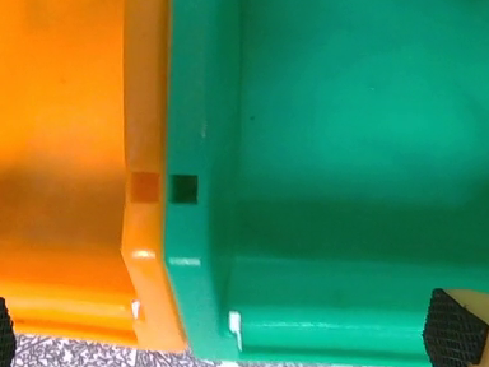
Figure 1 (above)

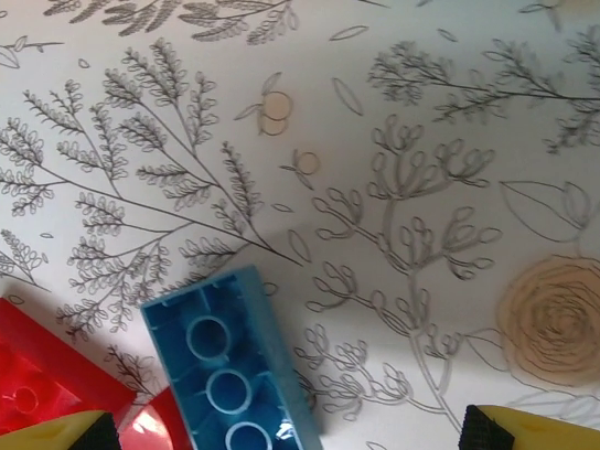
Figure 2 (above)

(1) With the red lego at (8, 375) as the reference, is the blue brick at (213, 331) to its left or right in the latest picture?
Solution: right
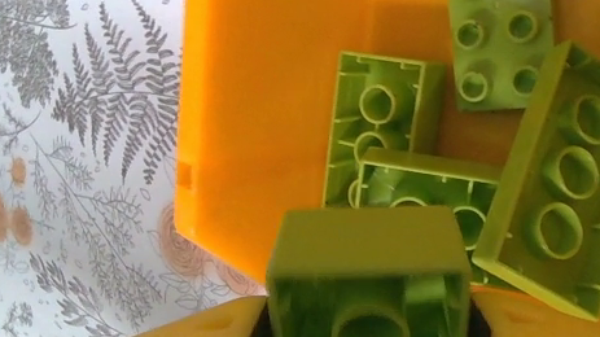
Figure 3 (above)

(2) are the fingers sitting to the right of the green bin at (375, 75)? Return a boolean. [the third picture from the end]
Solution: false
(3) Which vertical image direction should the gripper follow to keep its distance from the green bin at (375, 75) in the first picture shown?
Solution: down
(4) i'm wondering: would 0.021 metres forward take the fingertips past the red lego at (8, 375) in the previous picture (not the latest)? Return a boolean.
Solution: false
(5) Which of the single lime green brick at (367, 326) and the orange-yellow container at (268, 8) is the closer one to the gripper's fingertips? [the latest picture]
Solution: the single lime green brick
